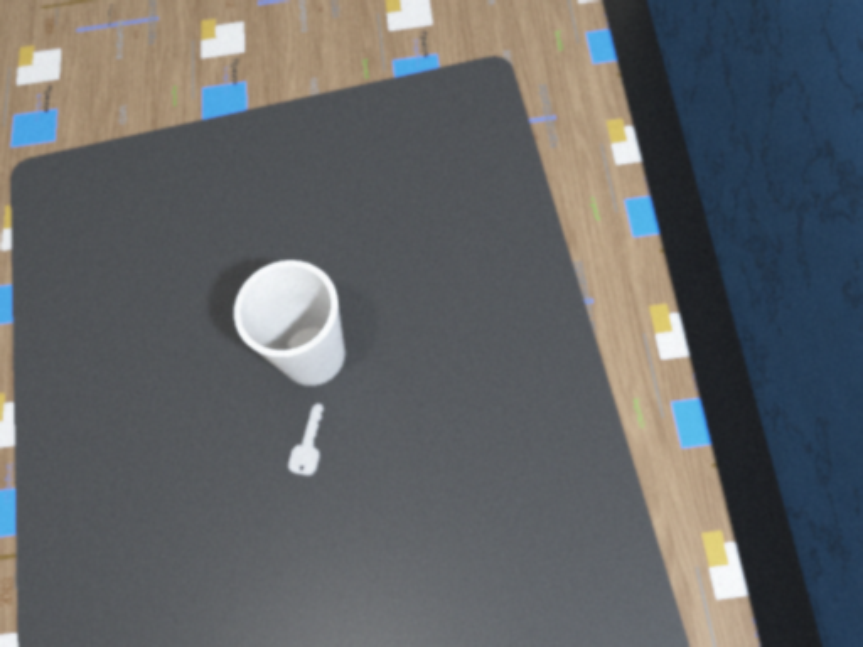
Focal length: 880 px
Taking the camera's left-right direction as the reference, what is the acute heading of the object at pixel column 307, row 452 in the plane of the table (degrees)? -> 78 degrees
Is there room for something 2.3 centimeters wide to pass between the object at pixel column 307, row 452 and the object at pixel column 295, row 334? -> no
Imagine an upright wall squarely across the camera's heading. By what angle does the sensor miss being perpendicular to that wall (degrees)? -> 23 degrees
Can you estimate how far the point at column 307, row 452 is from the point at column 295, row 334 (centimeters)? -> 8.8 centimeters
